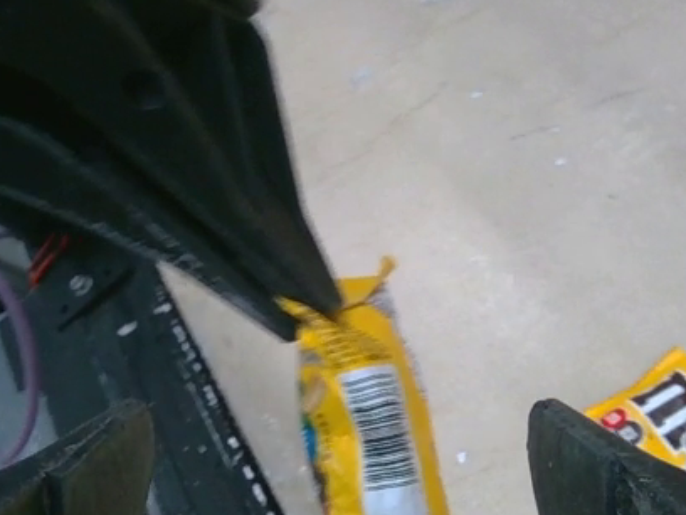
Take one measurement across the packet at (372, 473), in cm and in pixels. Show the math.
Real size ≈ 3.1 cm
Opposite edges: (318, 486), (436, 459)
Size in the image = √((436 − 318)² + (486 − 459)²) = 121 px
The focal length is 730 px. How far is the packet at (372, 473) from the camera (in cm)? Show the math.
Distance from the camera = focal length × real size ÷ size in the image = 730 × 3.1 ÷ 121 = 18.7 cm
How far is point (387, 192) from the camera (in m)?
0.431
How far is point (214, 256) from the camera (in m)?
0.171
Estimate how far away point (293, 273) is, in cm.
18.0
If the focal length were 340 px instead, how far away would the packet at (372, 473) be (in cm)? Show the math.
Distance from the camera = focal length × real size ÷ size in the image = 340 × 3.1 ÷ 121 = 8.7 cm
